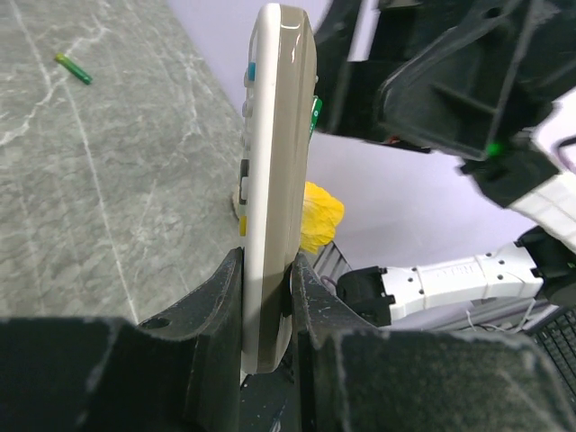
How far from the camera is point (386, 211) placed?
0.761 metres

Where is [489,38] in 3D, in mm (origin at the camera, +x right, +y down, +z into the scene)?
(96, -86, 166)

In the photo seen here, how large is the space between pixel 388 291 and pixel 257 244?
0.400 metres

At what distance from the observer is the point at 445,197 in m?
0.714

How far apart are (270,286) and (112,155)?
0.374 meters

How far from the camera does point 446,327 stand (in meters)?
0.779

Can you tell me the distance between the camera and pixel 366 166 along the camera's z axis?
744 millimetres

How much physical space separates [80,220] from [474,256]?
48.2 centimetres

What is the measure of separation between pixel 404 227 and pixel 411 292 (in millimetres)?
312

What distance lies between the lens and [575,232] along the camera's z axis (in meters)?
0.366

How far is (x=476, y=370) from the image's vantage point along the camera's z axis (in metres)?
0.032

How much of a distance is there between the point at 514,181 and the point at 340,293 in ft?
0.952

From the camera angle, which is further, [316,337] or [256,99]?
[256,99]

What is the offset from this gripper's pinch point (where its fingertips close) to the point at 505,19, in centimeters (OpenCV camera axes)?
(10.4, -10.7, 0.8)

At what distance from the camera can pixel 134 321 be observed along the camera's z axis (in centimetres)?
34.2

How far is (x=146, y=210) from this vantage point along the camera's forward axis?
0.421m

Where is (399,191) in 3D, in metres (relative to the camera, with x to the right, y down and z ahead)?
(0.236, -0.057, 0.739)

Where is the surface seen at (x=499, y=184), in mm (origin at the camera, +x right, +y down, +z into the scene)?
(177, -28, 290)

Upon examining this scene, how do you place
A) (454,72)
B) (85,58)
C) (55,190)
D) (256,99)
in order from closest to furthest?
(256,99), (454,72), (55,190), (85,58)

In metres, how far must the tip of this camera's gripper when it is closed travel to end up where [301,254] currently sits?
0.015

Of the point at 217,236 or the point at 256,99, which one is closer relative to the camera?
the point at 256,99

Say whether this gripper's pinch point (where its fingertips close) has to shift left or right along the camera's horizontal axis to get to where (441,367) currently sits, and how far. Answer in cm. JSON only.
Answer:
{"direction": "right", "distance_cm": 2.0}

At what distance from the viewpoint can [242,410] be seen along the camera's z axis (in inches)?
15.48

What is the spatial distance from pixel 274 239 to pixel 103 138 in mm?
386

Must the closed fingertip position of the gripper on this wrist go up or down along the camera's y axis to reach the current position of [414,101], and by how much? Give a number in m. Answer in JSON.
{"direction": "up", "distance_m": 0.065}

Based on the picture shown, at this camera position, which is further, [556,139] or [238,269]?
[556,139]

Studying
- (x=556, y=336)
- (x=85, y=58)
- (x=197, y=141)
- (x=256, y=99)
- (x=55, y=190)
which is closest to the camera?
(x=256, y=99)
